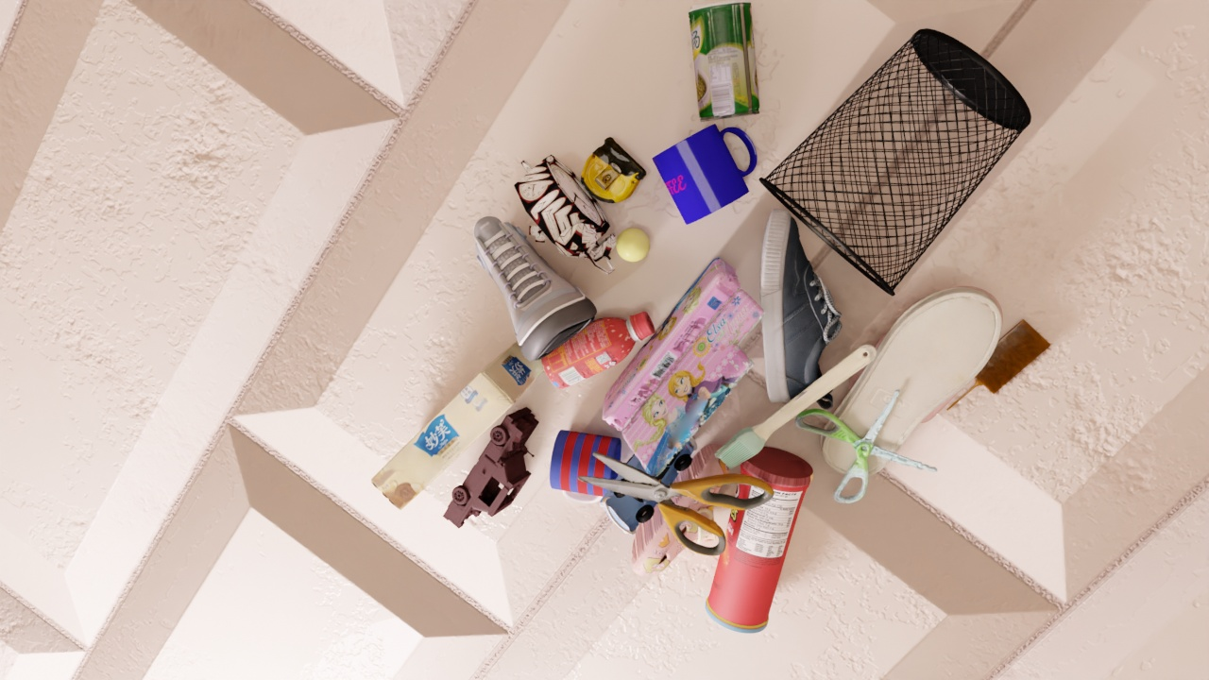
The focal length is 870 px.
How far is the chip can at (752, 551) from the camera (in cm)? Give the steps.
Edges: (783, 450), (728, 627)
Real span across the line of sight ≈ 22.7 cm
Span in pixels = √((783 - 728)² + (627 - 450)²) = 185 px
Distance from the camera = focal length × real span / span in pixels = 870 × 22.7 / 185 = 106.8 cm
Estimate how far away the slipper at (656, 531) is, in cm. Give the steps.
Edges: (721, 467), (639, 575)
Real span across the line of sight ≈ 16.6 cm
Span in pixels = √((721 - 639)² + (575 - 467)²) = 136 px
Distance from the camera = focal length × real span / span in pixels = 870 × 16.6 / 136 = 106.2 cm
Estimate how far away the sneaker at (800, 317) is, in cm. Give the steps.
Edges: (778, 210), (786, 402)
Real span across the line of sight ≈ 21.7 cm
Span in pixels = √((786 - 778)² + (402 - 210)²) = 192 px
Distance from the camera = focal length × real span / span in pixels = 870 × 21.7 / 192 = 98.3 cm
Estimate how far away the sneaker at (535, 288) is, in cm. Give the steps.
Edges: (475, 225), (580, 330)
Real span across the line of sight ≈ 16.2 cm
Span in pixels = √((580 - 475)² + (330 - 225)²) = 148 px
Distance from the camera = focal length × real span / span in pixels = 870 × 16.2 / 148 = 95.2 cm
